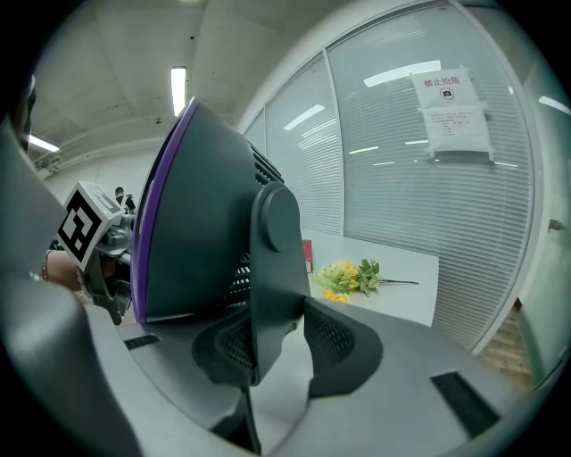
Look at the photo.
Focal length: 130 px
pixel (308, 143) z-depth (cm) = 104.6
depth at pixel (338, 215) (cm) = 94.9
distance camera to pixel (324, 168) (cm) = 97.3
deeper object, pixel (335, 112) vs pixel (311, 257) = pixel (335, 112)
Euclidean distance pixel (335, 112) to pixel (293, 176) (cm) = 67.3
